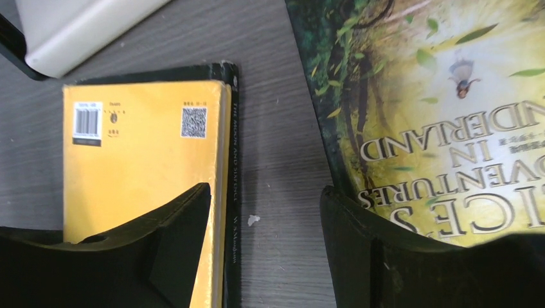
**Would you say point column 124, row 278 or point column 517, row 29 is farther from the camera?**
Point column 517, row 29

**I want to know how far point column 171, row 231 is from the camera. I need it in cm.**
9.3 centimeters

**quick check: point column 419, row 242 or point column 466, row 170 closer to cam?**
Point column 419, row 242

